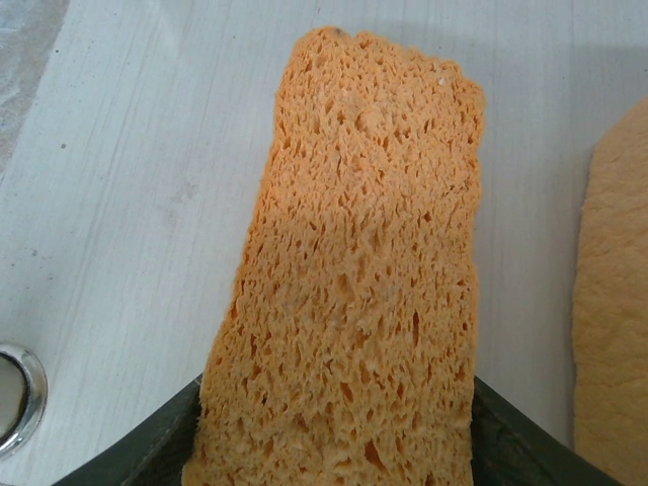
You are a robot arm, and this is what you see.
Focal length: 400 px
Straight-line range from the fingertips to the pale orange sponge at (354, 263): 3.6 cm.
